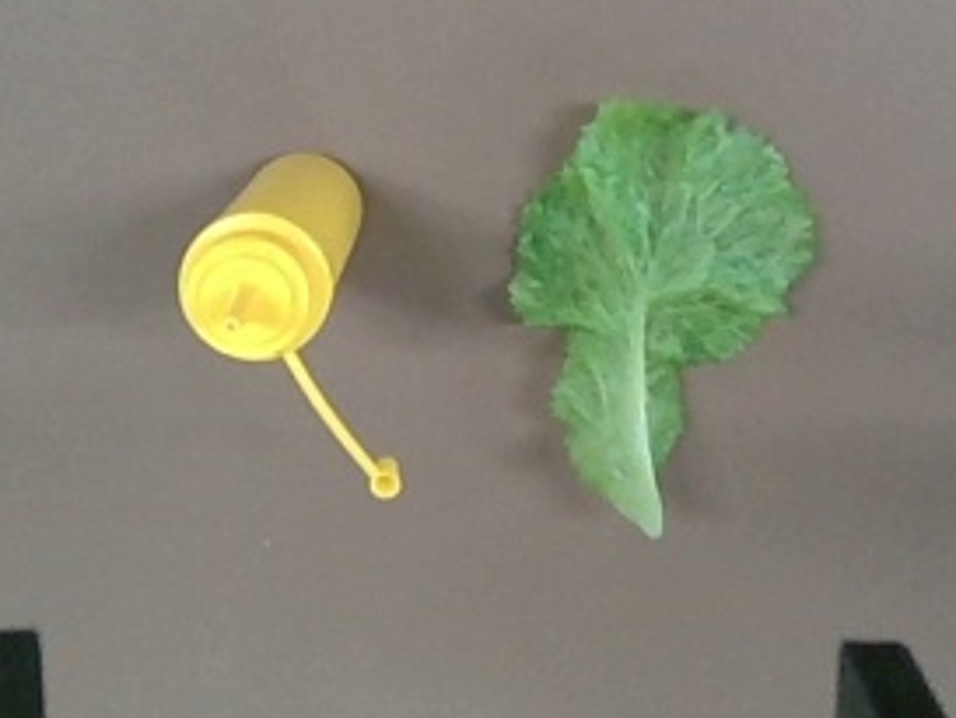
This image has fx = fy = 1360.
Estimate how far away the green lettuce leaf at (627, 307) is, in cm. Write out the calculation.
True span ~ 14.0 cm
Endpoints: (561, 423), (732, 125)
Apparent span = sqrt((732 - 561)**2 + (423 - 125)**2) = 344 px
Depth = focal length * true span / apparent span = 1360 * 14.0 / 344 = 55.3 cm
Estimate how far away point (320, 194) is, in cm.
49.5
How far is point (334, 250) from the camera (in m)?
0.472
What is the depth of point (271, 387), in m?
0.573
